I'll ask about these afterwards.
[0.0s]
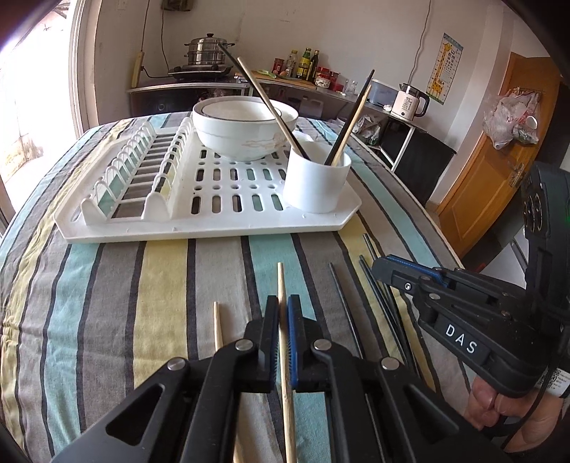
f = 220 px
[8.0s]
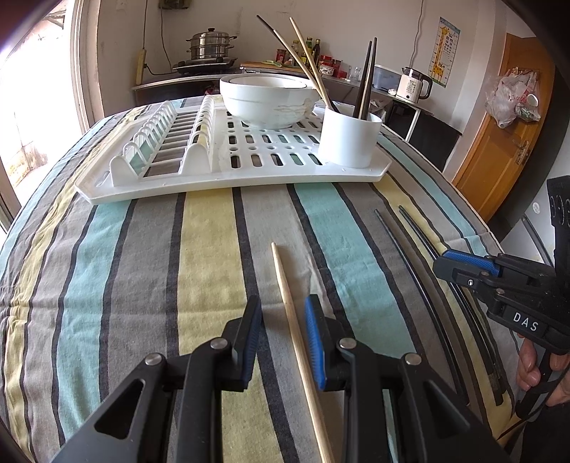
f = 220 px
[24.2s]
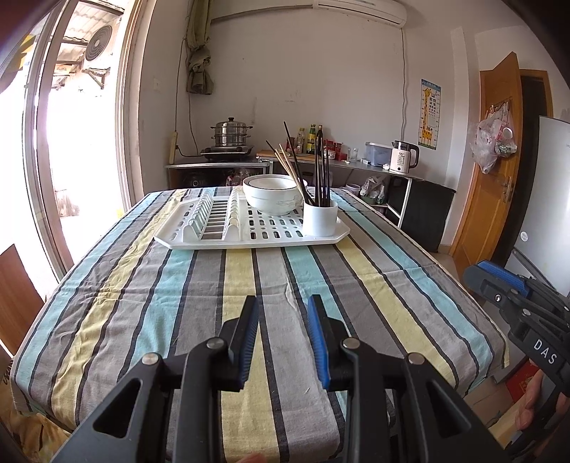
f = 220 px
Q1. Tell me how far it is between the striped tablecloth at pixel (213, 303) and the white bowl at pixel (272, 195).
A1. 268 mm

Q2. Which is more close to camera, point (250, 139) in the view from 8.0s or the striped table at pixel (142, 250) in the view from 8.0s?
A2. the striped table at pixel (142, 250) in the view from 8.0s

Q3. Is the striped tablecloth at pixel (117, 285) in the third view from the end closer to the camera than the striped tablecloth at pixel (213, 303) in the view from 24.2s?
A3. yes

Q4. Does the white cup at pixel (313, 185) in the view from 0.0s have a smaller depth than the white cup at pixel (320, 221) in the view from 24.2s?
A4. yes

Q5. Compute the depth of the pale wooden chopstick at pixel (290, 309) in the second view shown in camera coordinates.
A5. 127 mm

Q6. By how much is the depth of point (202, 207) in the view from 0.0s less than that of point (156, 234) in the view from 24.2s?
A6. 155 mm

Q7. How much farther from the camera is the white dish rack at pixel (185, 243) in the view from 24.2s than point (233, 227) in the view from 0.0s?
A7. 163 mm

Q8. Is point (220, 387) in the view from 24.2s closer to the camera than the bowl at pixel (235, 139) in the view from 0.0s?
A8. yes

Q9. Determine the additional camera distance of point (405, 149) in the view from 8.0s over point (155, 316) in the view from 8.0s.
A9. 242 mm

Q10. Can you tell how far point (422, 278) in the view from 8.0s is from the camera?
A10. 156 mm

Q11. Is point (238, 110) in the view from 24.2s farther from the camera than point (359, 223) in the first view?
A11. yes

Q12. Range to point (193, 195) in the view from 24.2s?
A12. 646 mm

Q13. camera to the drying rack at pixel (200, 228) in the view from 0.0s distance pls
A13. 192 mm

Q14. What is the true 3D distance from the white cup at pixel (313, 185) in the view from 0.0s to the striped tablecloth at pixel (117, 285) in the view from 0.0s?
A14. 210 mm

